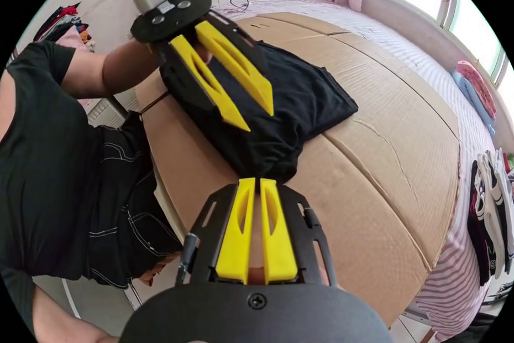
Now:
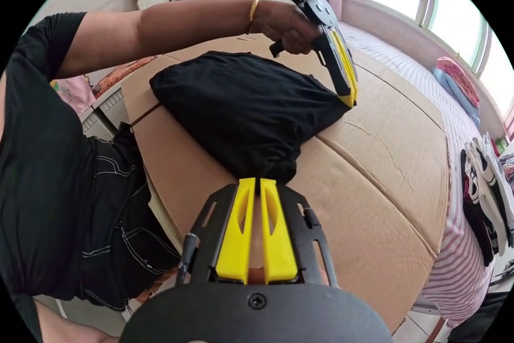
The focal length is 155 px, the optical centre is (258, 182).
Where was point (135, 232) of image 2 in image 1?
[140, 216]
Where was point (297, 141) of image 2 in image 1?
[297, 141]
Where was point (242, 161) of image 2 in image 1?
[242, 160]
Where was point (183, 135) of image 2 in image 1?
[189, 126]
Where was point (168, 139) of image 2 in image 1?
[175, 129]
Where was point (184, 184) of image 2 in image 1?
[188, 175]
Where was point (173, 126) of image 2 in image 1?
[180, 117]
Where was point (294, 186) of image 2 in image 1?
[295, 185]
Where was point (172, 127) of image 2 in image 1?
[179, 117]
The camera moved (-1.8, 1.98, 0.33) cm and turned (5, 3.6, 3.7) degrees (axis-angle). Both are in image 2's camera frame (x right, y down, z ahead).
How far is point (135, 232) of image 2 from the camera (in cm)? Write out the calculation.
Match in image 1: (140, 216)
Lens distortion: too large to triangulate
Depth ≈ 32.2 cm
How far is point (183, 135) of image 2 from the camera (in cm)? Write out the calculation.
Match in image 1: (189, 126)
Lens distortion: too large to triangulate
Depth ≈ 37.4 cm
